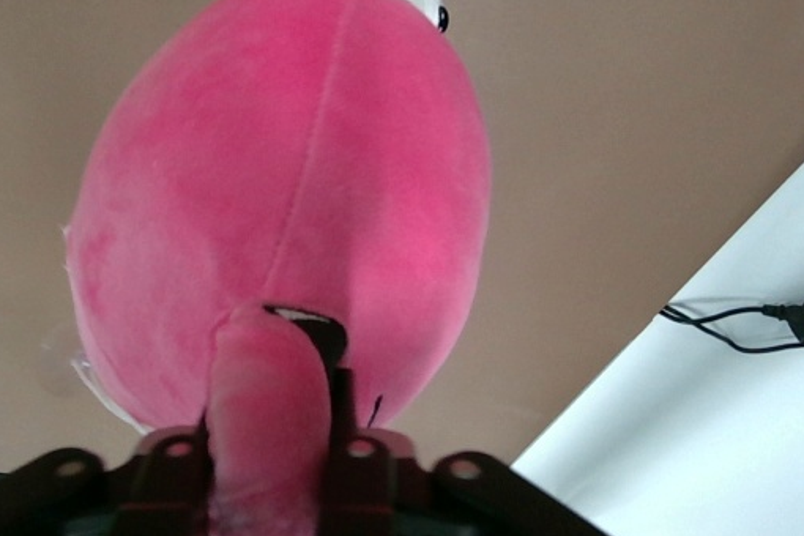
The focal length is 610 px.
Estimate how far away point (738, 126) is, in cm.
53.4
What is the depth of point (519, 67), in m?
0.510
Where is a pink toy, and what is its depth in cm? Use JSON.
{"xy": [289, 166], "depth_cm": 16.0}
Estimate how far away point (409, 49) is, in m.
0.186
